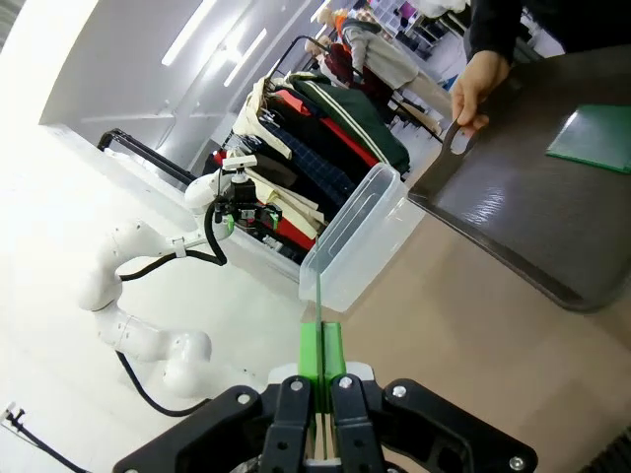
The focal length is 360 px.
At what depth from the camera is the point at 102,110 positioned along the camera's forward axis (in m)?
2.28

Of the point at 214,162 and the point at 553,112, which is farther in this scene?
the point at 214,162

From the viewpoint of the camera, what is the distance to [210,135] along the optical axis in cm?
603.4

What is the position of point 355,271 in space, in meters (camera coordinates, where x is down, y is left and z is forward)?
(0.053, -0.077, 0.695)

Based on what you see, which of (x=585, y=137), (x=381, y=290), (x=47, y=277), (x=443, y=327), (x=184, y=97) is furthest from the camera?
(x=184, y=97)

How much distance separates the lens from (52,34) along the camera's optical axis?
1.39 meters

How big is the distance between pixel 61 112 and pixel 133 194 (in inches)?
34.28

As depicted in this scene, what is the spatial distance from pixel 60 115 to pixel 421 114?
318.3 centimetres

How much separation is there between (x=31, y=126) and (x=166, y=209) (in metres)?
1.10

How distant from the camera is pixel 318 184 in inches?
73.08

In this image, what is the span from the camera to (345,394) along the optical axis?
0.332 ft

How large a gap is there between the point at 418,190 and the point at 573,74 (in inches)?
11.08

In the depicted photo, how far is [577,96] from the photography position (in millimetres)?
312

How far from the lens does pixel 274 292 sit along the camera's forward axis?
78.60 inches

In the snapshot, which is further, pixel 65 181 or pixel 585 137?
pixel 65 181

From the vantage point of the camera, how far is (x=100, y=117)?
2315mm

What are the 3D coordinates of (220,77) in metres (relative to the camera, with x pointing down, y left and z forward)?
(-2.324, 1.334, 4.453)
